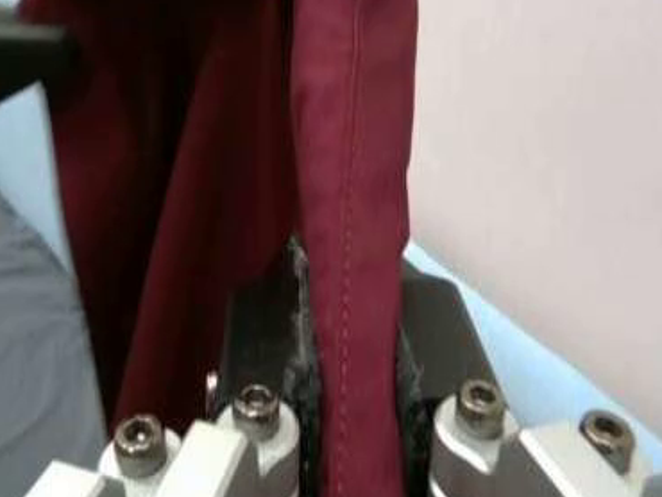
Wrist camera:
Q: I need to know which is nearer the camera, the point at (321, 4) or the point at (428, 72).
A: From the camera's viewpoint, the closer of the point at (321, 4) and the point at (428, 72) is the point at (321, 4).
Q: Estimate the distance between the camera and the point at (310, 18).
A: Measured from the camera, the point at (310, 18) is 11.9 cm away.
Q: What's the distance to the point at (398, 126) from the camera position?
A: The camera is separated from the point at (398, 126) by 11.8 cm.
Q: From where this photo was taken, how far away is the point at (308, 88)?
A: The point at (308, 88) sits 11.5 cm from the camera.
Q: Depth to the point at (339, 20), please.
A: The range from the camera to the point at (339, 20) is 11.7 cm.
